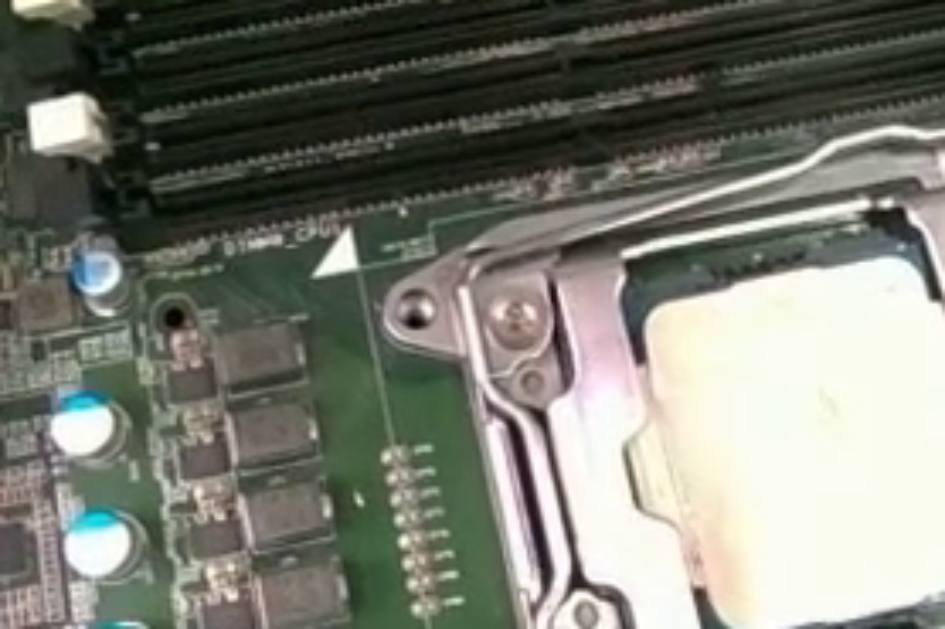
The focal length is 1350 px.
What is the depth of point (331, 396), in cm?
17.9
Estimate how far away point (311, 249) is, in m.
0.185
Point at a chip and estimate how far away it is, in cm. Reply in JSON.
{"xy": [273, 430], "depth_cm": 17.2}
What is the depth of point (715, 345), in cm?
17.4
